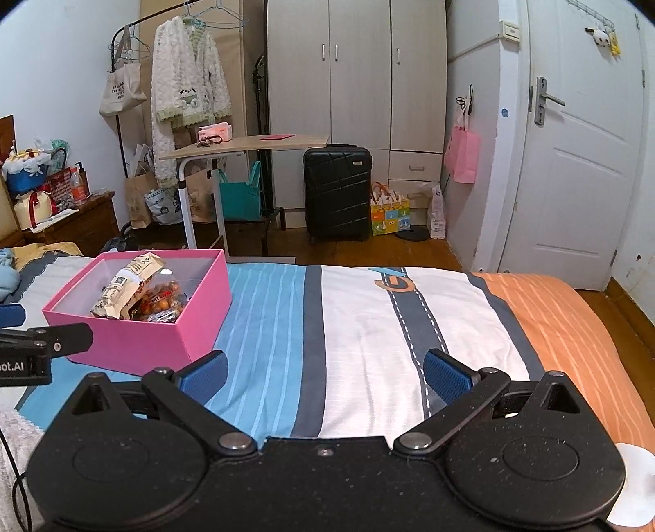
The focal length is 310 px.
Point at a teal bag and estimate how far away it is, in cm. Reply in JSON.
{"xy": [240, 198], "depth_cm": 147.7}
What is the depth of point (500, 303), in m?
0.486
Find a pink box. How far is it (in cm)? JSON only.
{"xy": [123, 346], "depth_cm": 34.0}
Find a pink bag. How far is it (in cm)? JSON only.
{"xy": [460, 157], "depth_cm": 122.0}
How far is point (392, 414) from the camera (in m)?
0.334
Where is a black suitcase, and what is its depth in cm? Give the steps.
Position in the image: (337, 170)
Edge pixels: (305, 192), (370, 191)
Span in pixels = √((370 − 305)² + (192 − 191)²) = 65 px
Actual span ≈ 33.5 cm
Depth = focal length × actual span / span in pixels = 310 × 33.5 / 65 = 159.8 cm
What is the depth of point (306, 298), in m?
0.534
